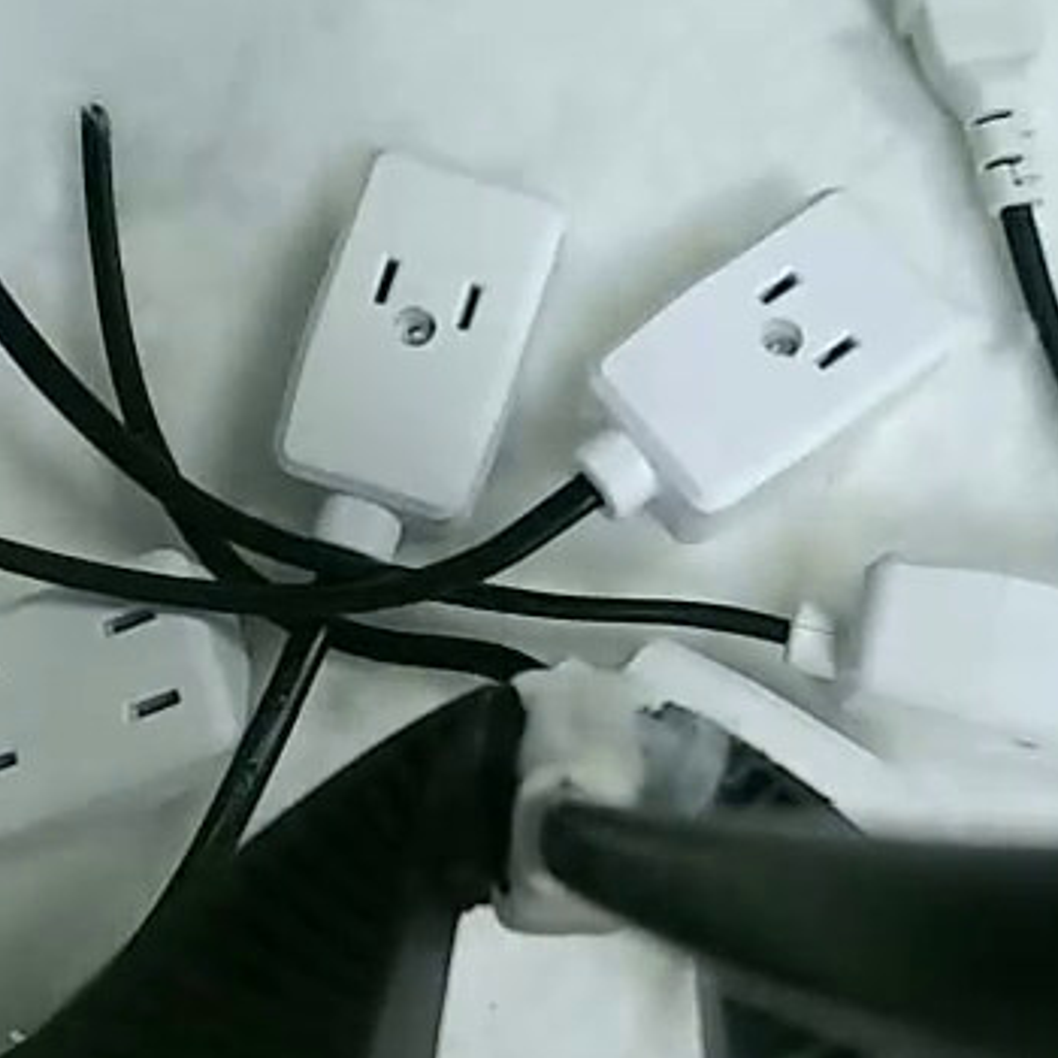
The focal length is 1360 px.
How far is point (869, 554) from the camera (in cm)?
20.0
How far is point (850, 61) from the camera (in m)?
0.219
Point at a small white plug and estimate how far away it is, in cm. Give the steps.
Position in the image: (971, 19)
Edges: (916, 56), (1037, 48)
Apparent size = √((1037 - 916)² + (56 - 48)²) = 121 px
Real size ≈ 1.8 cm
Distance = focal length × real size / apparent size = 1360 × 1.8 / 121 = 20.2 cm
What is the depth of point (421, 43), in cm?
22.0
